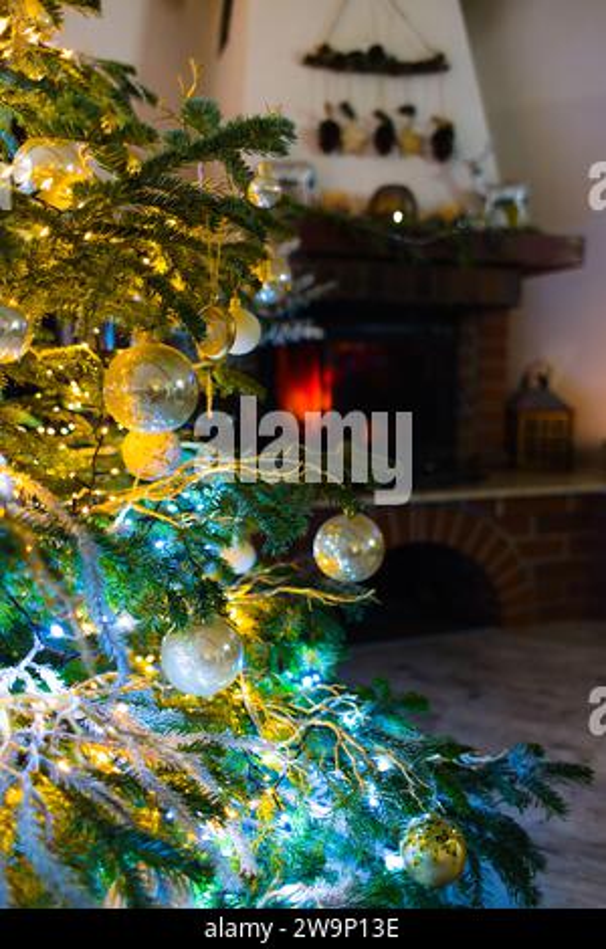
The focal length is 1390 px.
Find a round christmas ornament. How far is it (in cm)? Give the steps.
Pixel: (152, 388)
Edges: (106, 376), (196, 400)
Apparent size = √((196 - 106)² + (400 - 376)²) = 93 px
True size ≈ 8.5 cm
Distance = focal length × true size / apparent size = 1390 × 8.5 / 93 = 127.0 cm
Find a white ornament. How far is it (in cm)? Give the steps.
Pixel: (203, 659)
Edges: (164, 671), (241, 645)
Apparent size = √((241 - 164)² + (671 - 645)²) = 81 px
True size ≈ 7.3 cm
Distance = focal length × true size / apparent size = 1390 × 7.3 / 81 = 125.3 cm
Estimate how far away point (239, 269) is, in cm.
134.3
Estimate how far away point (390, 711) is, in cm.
145.6
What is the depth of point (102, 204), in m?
1.246
